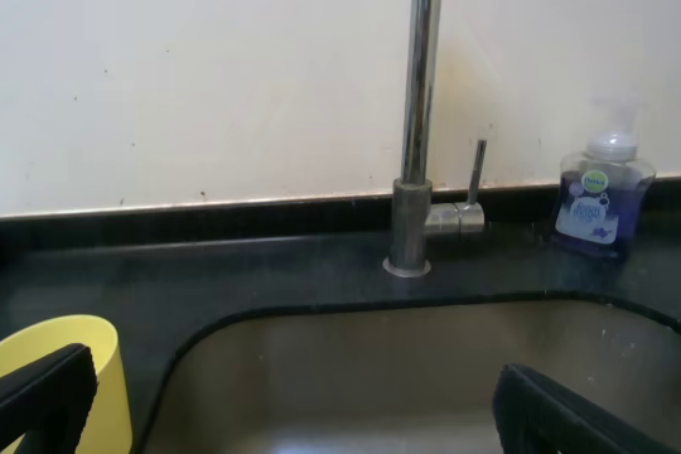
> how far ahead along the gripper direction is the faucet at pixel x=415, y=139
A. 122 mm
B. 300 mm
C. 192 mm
B.
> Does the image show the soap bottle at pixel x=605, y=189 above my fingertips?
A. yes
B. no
A.
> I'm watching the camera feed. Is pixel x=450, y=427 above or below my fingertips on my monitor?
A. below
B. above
A.
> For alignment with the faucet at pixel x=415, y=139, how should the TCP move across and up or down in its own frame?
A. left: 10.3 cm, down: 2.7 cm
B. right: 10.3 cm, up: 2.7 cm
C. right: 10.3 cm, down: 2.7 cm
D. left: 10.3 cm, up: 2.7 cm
C.
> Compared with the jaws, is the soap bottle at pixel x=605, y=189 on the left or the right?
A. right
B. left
A.
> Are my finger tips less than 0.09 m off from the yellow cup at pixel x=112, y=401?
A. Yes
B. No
B.
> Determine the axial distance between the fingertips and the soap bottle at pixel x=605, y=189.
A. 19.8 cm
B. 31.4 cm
B.
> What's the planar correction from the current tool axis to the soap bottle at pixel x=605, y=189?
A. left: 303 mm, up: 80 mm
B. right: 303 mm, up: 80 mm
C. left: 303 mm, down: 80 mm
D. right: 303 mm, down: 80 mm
D.
